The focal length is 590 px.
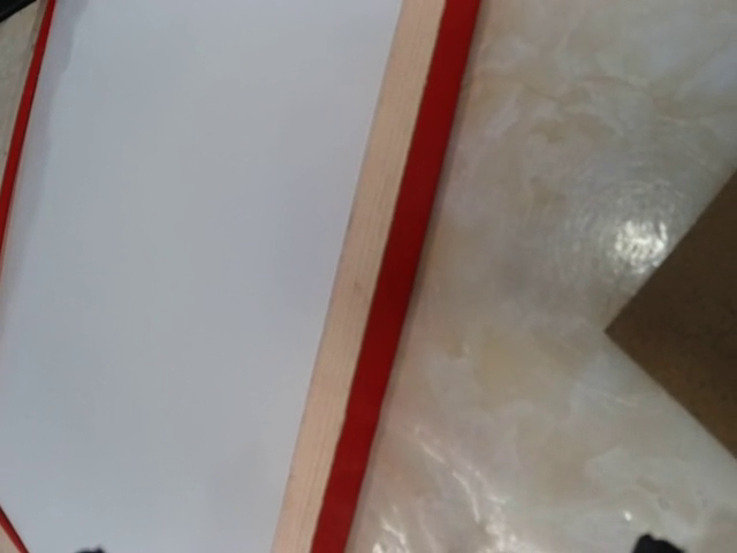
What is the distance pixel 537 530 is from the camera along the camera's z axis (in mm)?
154

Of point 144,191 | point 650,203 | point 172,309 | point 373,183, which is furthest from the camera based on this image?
point 144,191

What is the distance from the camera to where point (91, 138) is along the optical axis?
320mm

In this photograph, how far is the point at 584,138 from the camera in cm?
15.8

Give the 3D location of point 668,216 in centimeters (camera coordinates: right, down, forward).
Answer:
(8.0, -1.6, 14.3)

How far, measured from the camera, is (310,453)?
179mm

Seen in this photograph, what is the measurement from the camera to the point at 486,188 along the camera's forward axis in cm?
17.5

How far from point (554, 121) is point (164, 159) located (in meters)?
0.19

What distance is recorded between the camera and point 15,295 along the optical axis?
1.208 ft

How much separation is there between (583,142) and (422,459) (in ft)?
0.35

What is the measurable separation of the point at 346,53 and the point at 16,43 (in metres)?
0.38

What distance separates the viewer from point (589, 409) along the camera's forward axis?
15.0 cm

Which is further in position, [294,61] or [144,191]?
[144,191]

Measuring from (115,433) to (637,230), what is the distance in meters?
0.24

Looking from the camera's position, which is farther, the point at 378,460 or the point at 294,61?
the point at 294,61

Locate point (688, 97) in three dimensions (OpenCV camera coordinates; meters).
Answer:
(0.087, -0.048, 0.141)

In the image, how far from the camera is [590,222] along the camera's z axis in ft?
0.51

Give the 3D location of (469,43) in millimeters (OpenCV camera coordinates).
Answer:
(35, -76, 182)

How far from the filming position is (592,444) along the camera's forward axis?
0.15 meters

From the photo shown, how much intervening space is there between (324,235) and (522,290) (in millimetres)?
75

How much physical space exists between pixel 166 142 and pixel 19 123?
0.19 metres

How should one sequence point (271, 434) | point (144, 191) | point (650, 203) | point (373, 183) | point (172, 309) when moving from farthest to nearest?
point (144, 191), point (172, 309), point (271, 434), point (373, 183), point (650, 203)

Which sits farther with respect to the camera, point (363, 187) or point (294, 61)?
point (294, 61)
